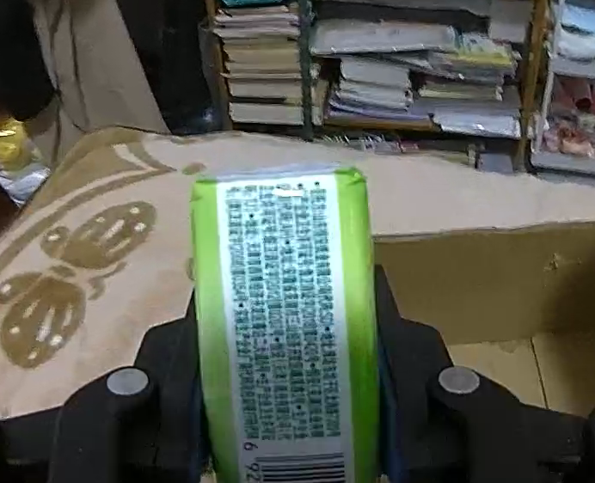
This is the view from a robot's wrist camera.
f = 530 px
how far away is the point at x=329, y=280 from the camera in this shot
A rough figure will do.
It's about 8 cm away.
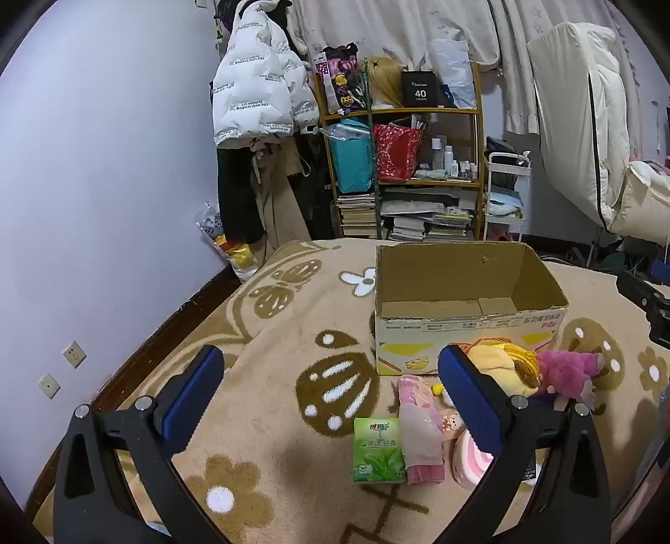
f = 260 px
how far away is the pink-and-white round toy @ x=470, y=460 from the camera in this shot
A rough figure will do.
It's about 17 cm away.
